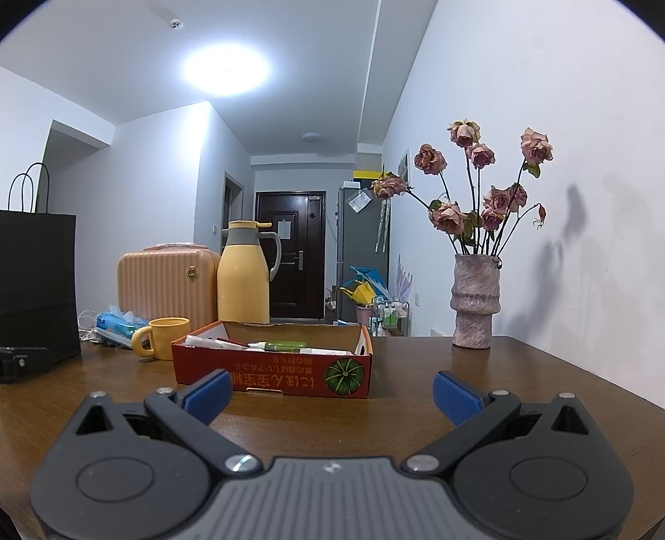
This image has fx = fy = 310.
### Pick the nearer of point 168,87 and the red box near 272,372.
The red box near 272,372

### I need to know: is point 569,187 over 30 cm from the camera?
Yes

